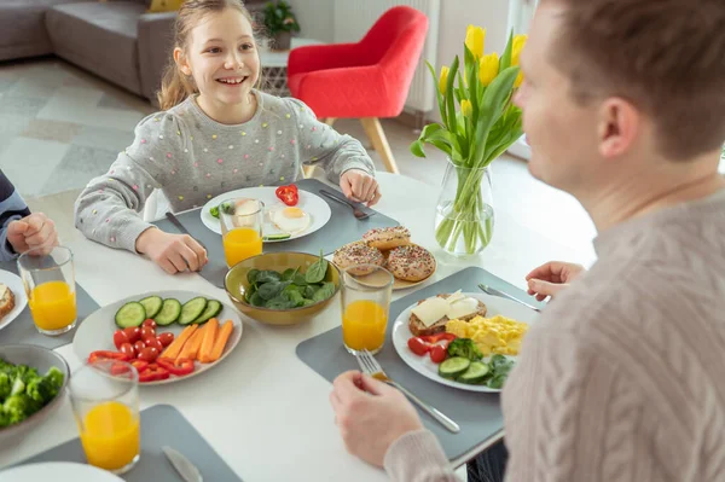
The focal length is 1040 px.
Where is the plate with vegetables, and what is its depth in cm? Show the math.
Position in the image: (161, 335)
Edges: (74, 337), (241, 332)
Span in pixels = √((241 − 74)² + (337 − 332)²) = 167 px
Physical span ≈ 27.1 cm
Distance from the camera = focal length × physical span ÷ span in pixels = 1040 × 27.1 ÷ 167 = 168.8 cm
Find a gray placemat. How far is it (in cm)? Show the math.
Position in the image: (435, 394)
Edges: (334, 329), (498, 404)
Span in pixels = √((498 − 334)² + (404 − 329)²) = 180 px
Physical span ≈ 27.8 cm
Distance from the camera = focal length × physical span ÷ span in pixels = 1040 × 27.8 ÷ 180 = 160.6 cm
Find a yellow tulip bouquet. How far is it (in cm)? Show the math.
Position in the image: (474, 132)
Edges: (457, 250), (483, 30)
Span in pixels = √((483 − 457)² + (250 − 30)²) = 222 px
Physical span ≈ 40.8 cm
Distance from the camera = focal length × physical span ÷ span in pixels = 1040 × 40.8 ÷ 222 = 191.1 cm
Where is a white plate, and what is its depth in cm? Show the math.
Position in the image: (106, 327)
Edges: (76, 331), (241, 331)
Span in pixels = 241 − 76 = 165 px
Physical span ≈ 26.7 cm
Distance from the camera = focal length × physical span ÷ span in pixels = 1040 × 26.7 ÷ 165 = 168.3 cm
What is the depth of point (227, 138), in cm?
236.5
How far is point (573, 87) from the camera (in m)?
1.30
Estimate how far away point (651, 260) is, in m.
1.26
